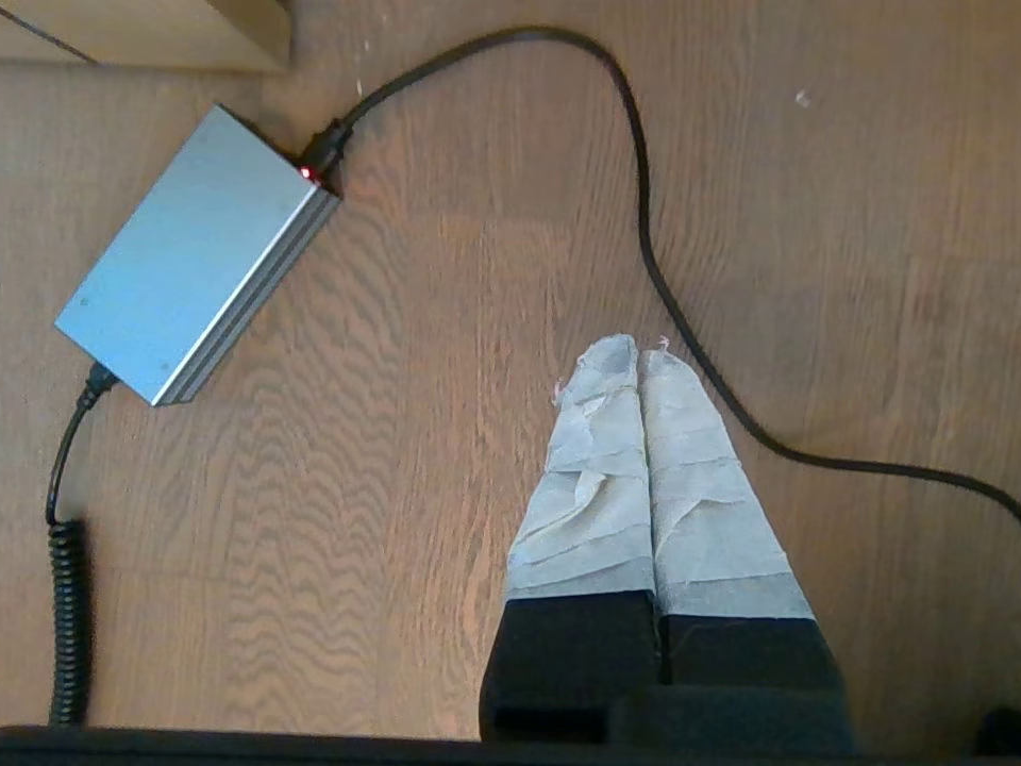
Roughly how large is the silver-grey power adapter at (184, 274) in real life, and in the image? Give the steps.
True size ≈ 21.8 cm
Edges: (113, 371), (277, 151)
Apparent size = √((277 - 113)² + (371 - 151)²) = 274 px
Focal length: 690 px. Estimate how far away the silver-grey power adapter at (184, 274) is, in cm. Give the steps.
Distance = focal length × true size / apparent size = 690 × 21.8 / 274 = 54.9 cm
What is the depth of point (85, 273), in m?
0.594
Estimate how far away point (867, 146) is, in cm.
55.5
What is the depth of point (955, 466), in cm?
57.0
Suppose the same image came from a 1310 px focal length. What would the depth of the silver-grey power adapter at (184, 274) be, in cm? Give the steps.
Distance = focal length × true size / apparent size = 1310 × 21.8 / 274 = 104.2 cm
